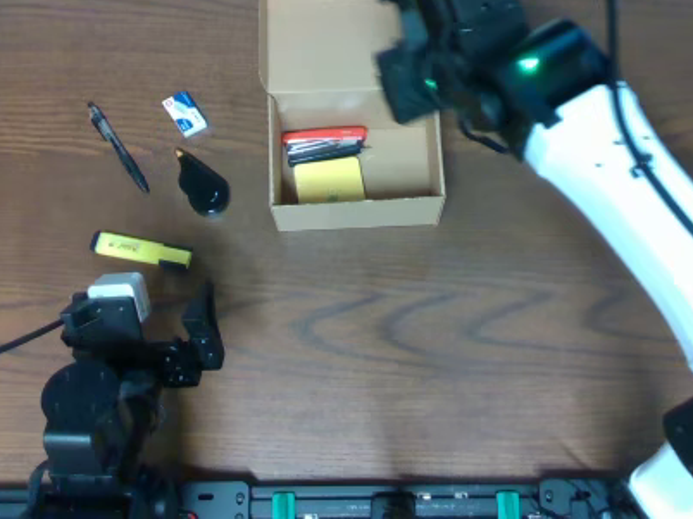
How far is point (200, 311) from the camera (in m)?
0.72
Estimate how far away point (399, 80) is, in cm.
65.1
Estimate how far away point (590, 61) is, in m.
0.49
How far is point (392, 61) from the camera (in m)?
0.65
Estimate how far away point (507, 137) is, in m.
0.52
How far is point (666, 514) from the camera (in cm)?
64.0
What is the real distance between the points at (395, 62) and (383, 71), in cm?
1.3
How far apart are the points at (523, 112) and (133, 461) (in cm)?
42.6
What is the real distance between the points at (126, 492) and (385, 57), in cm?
40.3
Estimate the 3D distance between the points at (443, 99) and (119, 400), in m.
0.34
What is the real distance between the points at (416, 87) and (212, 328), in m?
0.31
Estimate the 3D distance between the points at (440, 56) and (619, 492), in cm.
42.1
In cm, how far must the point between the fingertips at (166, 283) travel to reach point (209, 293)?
5.3
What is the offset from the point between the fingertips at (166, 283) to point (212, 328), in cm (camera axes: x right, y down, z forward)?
5.2, 4.0, -2.9
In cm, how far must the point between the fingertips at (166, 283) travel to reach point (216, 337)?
8.1
